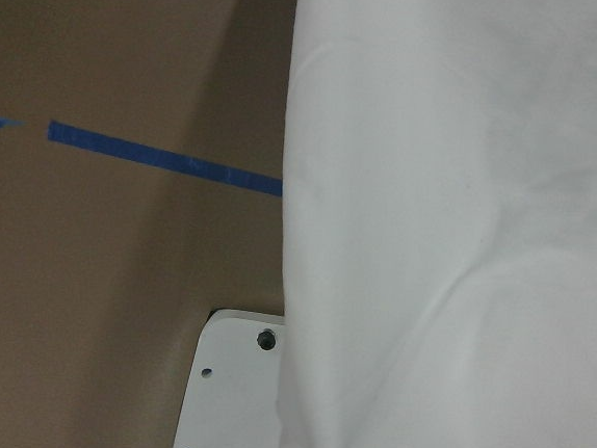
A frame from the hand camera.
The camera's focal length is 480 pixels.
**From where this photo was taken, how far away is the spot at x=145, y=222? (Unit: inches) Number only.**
10.6

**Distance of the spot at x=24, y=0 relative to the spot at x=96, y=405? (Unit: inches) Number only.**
8.8

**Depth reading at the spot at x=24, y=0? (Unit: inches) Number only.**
9.2

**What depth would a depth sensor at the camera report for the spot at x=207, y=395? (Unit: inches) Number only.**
11.6

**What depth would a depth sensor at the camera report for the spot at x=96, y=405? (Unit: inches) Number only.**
11.3

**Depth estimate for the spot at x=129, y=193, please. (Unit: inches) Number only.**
10.4

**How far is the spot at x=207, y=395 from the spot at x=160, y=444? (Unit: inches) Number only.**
1.8

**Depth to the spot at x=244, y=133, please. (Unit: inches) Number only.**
10.5

